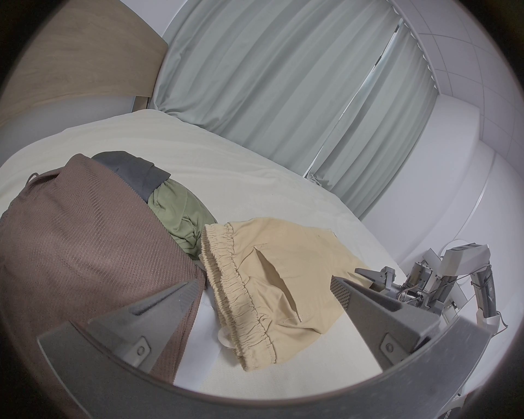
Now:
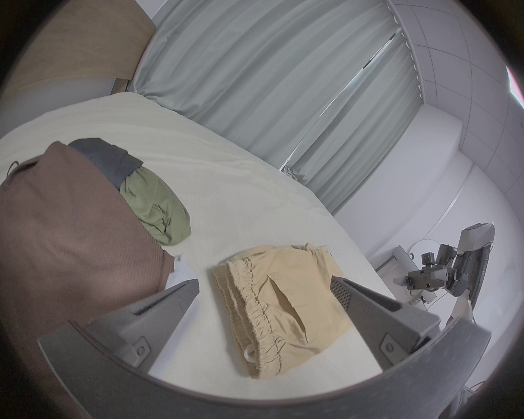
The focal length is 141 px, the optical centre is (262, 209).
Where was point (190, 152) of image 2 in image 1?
[215, 164]
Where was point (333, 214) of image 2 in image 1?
[361, 218]
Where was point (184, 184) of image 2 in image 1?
[212, 196]
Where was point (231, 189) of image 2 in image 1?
[259, 198]
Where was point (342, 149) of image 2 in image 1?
[365, 150]
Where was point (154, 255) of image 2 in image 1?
[186, 271]
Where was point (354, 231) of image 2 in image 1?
[382, 236]
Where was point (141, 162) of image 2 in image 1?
[168, 174]
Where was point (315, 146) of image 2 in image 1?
[338, 150]
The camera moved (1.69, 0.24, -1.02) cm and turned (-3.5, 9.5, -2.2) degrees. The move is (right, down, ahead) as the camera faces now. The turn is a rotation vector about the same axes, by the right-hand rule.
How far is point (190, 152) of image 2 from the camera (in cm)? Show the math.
Same point in image 1: (215, 164)
Lens distortion: too large to triangulate
Estimated depth ≈ 42.7 cm
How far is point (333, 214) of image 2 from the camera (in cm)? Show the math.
Same point in image 1: (361, 218)
Lens distortion: too large to triangulate
Estimated depth ≈ 213.9 cm
